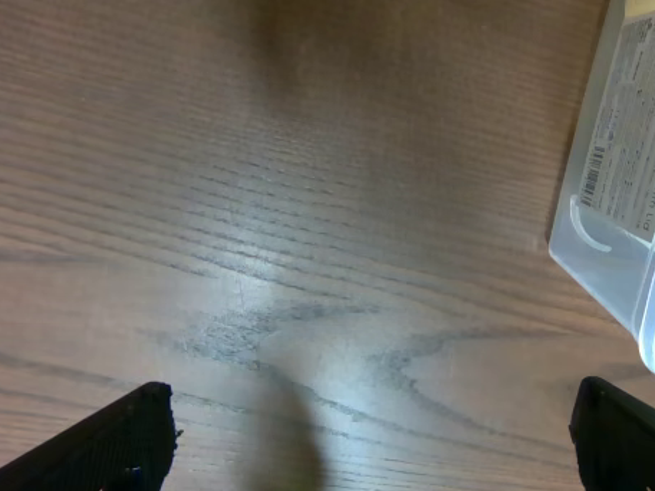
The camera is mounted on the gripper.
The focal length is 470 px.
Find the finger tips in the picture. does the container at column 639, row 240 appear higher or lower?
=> In the picture, the container at column 639, row 240 appears higher than the finger tips.
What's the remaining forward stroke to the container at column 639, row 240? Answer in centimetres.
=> 8 centimetres more.
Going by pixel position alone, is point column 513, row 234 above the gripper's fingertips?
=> Yes.
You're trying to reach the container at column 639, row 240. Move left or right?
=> Right, as far as I can tell.
